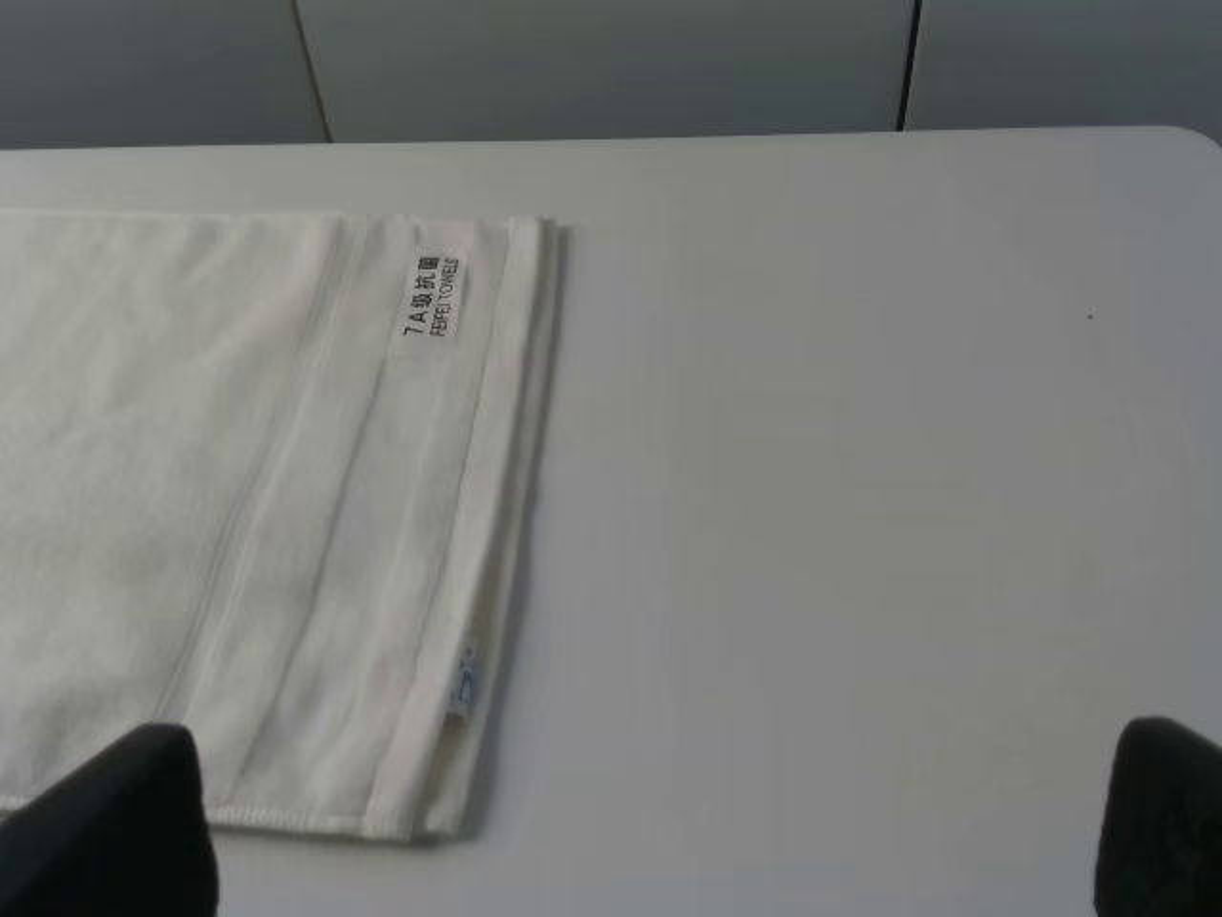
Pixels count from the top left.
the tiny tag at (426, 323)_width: 0.028 m
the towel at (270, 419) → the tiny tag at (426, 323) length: 0.084 m
